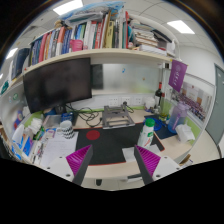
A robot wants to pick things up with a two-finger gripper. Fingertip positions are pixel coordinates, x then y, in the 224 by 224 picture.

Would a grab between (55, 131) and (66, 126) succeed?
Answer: No

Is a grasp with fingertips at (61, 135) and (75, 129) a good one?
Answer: No

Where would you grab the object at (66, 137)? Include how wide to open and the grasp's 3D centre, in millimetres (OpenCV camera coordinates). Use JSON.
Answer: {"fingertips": [[60, 132], [73, 126]], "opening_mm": 90, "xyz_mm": [-270, 107, 464]}

